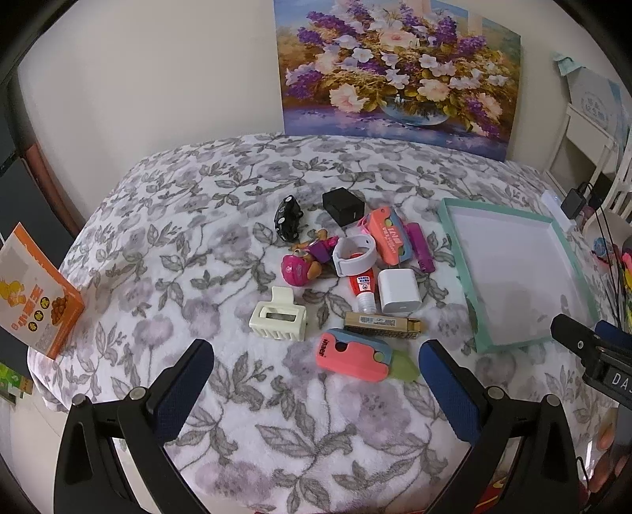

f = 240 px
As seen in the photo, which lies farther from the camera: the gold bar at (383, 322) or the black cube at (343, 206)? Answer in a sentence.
It's the black cube.

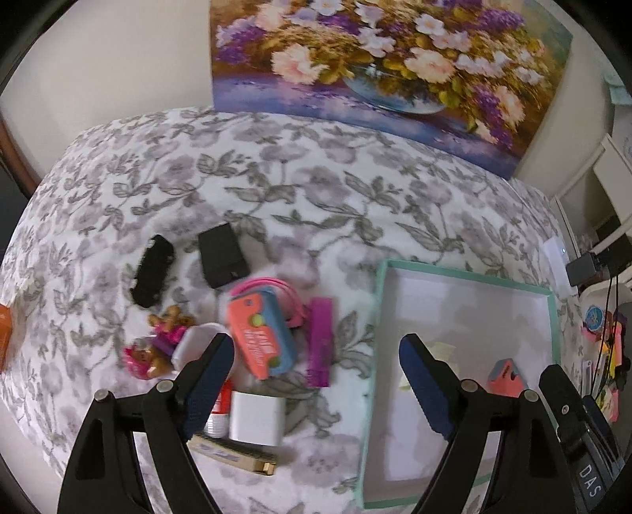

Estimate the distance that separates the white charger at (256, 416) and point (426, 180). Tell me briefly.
Around 35.4 cm, point to point.

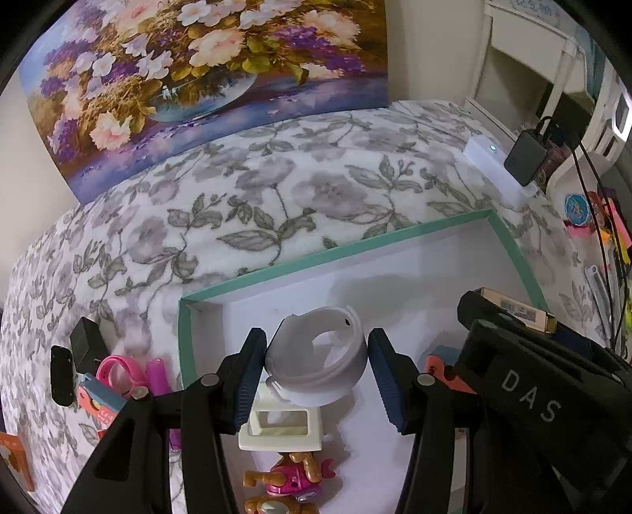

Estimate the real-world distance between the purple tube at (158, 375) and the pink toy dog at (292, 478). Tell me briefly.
approx 13.4 cm

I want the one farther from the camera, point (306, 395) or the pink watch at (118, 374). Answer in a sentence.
That would be the pink watch at (118, 374).

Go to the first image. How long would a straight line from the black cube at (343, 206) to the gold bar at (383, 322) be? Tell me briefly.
~16.7 cm

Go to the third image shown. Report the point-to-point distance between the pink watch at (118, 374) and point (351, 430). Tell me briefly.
Around 22.1 cm.

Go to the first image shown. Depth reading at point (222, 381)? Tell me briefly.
Approximately 22.0 cm.

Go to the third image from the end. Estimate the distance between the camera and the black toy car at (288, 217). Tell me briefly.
31.3 cm or so.

